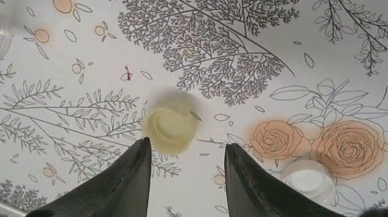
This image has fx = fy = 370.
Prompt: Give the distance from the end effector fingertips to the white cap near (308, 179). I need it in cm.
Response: 9.6

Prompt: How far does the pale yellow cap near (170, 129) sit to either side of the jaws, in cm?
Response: 1.1 left

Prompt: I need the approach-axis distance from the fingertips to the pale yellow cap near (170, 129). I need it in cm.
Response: 4.5

